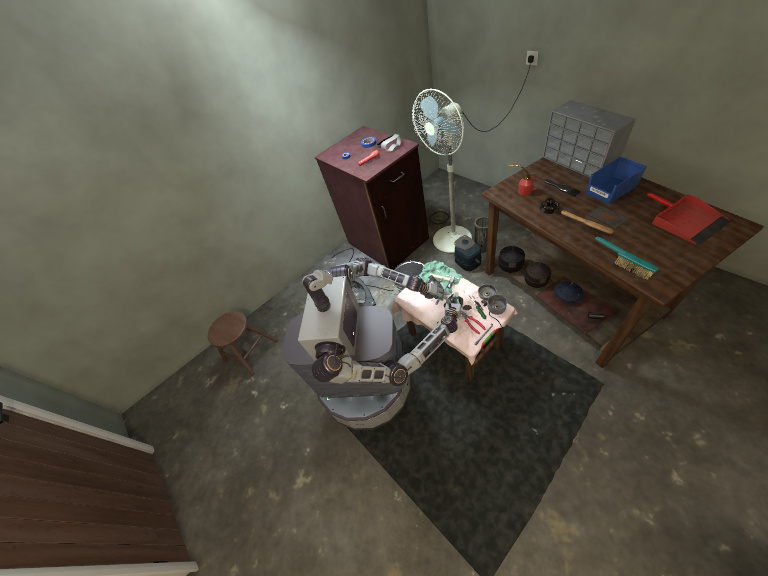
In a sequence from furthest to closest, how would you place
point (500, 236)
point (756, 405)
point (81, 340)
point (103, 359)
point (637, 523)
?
point (500, 236) > point (103, 359) > point (81, 340) > point (756, 405) > point (637, 523)

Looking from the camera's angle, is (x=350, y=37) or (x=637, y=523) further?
(x=350, y=37)

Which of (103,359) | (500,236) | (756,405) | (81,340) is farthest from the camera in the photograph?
(500,236)

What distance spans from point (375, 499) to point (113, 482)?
1.414m

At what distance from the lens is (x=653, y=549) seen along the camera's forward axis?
1491 millimetres

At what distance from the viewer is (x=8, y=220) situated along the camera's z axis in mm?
1600

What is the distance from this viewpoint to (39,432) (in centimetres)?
159.7

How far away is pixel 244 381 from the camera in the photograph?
246.6 cm

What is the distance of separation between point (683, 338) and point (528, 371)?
96.4 centimetres

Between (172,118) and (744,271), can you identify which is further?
(744,271)

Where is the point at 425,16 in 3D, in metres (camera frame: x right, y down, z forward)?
(0.333, -2.180, 2.629)

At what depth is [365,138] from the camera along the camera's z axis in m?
2.465

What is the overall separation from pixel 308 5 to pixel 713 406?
3.306m

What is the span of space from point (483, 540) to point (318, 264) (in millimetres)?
2365

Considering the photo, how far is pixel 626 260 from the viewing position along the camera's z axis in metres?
1.520

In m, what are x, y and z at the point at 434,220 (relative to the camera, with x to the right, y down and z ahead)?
(0.487, -0.651, 3.156)

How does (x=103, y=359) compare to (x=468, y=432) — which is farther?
(x=103, y=359)

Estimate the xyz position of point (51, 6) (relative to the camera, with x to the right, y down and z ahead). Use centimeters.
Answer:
(-140.4, -118.9, 138.3)

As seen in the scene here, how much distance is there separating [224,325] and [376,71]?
89.17 inches

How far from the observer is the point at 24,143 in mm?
1516

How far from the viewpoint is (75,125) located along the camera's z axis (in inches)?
62.94

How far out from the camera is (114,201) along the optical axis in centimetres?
184.6

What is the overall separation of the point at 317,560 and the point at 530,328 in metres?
1.867
